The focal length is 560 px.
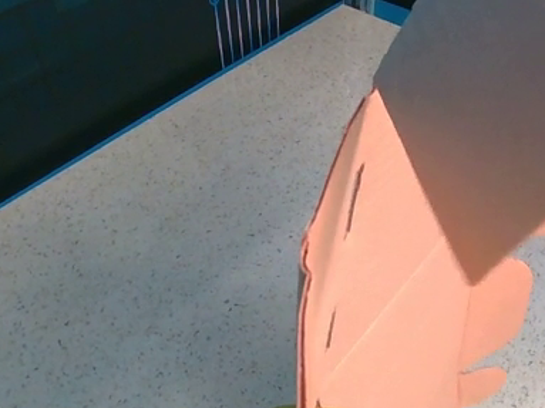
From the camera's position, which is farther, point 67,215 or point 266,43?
point 266,43

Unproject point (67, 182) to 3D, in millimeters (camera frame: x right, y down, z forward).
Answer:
(-213, -22, 592)

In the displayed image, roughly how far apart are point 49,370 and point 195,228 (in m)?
0.180

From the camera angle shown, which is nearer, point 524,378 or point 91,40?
point 524,378

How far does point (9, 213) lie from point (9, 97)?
11.3 centimetres

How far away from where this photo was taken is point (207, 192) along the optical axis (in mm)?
573

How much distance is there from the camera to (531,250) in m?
0.503

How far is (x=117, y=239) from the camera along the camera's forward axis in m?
0.533

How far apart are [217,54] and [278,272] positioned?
14.04 inches

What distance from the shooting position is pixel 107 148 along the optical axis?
24.73 inches

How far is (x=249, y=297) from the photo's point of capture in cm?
47.9

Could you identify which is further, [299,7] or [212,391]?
[299,7]

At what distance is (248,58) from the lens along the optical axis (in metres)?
0.758

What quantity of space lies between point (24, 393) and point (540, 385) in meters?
0.396

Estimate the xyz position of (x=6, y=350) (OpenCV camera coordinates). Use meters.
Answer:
(-0.215, 0.119, 0.452)

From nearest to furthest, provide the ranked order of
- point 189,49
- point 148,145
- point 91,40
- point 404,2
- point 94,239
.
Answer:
point 94,239
point 91,40
point 148,145
point 189,49
point 404,2

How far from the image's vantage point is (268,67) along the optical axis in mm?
736

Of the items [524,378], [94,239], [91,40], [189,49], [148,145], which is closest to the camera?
[524,378]

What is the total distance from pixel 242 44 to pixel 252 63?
0.129ft

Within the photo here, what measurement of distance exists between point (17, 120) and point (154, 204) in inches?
6.25

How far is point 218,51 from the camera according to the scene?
737 millimetres

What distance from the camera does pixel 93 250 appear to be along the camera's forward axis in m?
0.524

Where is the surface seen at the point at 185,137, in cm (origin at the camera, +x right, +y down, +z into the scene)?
(-9.7, -7.5, 63.8)
